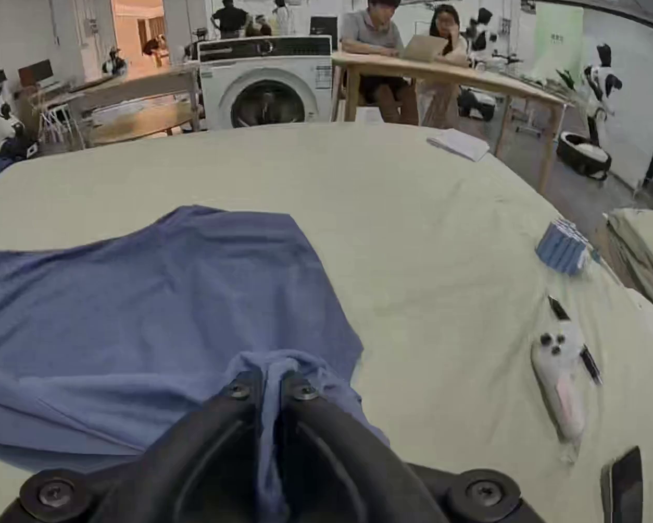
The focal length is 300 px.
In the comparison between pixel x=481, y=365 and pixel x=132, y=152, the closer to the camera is pixel x=481, y=365.
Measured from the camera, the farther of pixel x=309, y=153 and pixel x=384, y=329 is pixel x=309, y=153.
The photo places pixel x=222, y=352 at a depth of 26.0 centimeters.
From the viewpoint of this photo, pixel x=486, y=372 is 27.7 centimeters away.
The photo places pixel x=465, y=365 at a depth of 28.3 centimeters.
